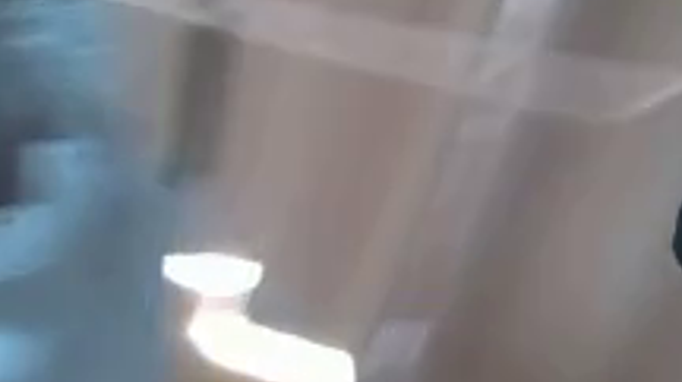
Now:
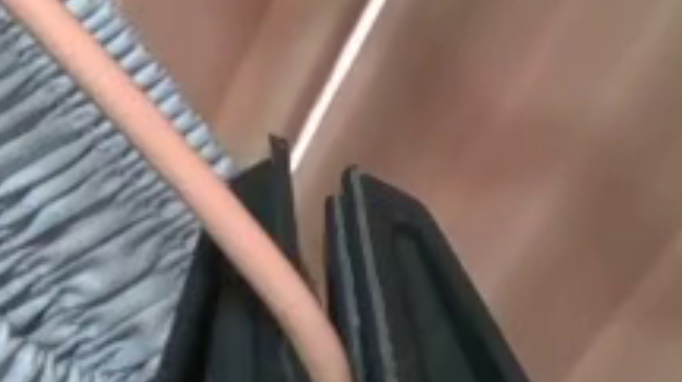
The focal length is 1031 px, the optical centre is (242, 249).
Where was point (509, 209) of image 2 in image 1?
out of view
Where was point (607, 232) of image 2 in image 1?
out of view
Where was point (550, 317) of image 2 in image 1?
out of view
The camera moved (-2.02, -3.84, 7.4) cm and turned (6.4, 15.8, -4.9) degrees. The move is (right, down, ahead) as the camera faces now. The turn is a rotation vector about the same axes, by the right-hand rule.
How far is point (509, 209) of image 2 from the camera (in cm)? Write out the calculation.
In image 1: out of view, so can't triangulate
Depth by eye ≈ 71.3 cm
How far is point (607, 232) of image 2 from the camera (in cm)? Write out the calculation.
In image 1: out of view, so can't triangulate
Depth by eye ≈ 68.3 cm
